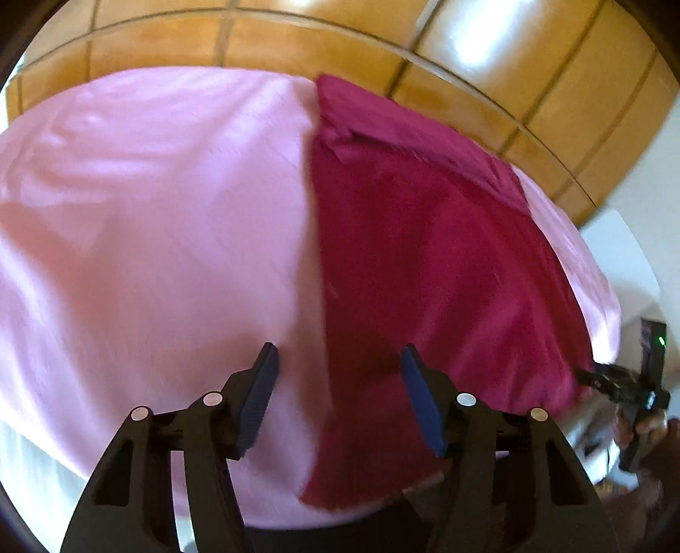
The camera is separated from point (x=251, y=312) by 0.133 metres.
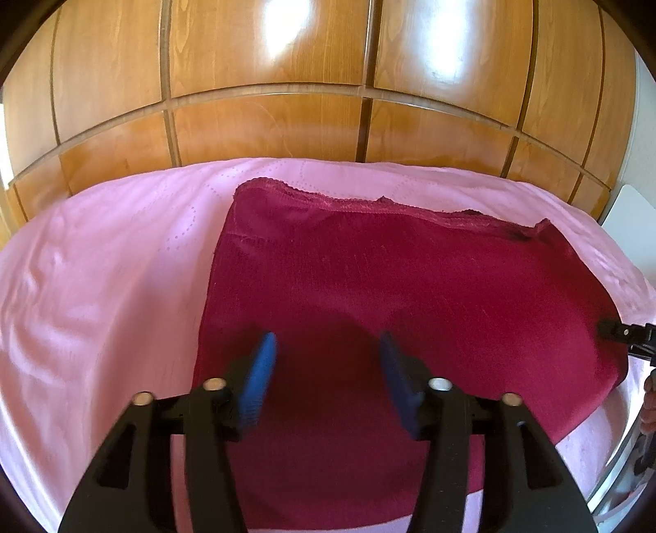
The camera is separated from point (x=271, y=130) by 0.404 metres.
